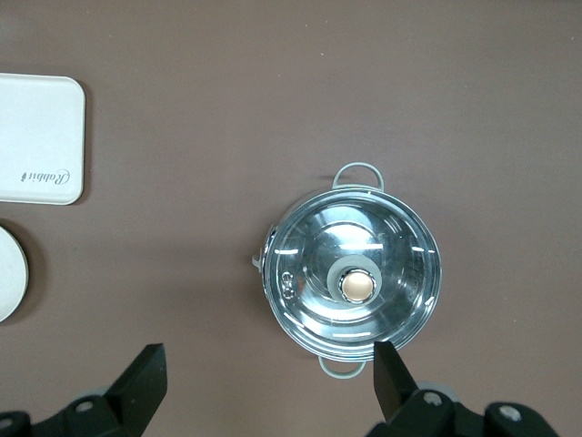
Query: Which is nearer to the camera, would you say: the tray near [41, 138] or the pot near [354, 278]?
Result: pot
Query: Need to know how much deeper the point at [350, 403] is than the point at [344, 202]. In mm, please. Leave out the unit.
Result: 119
Query: How far away does the plate near [10, 274] sit from the point where this was shot, in mm? Leave out the unit.
Result: 621
Query: What's the range from the camera to the point at [255, 241], in mm? Leave out the unit.
Result: 617
Query: Looking at this photo, what's the depth of the point at [522, 63], in mm? Leave out the unit.
Result: 587
Query: Camera distance of the point at [228, 141], in mm? Leave out the unit.
Result: 608
Query: Guess how far the point at [17, 393] is from the lens. In mm, please. Leave out the unit.
Result: 643
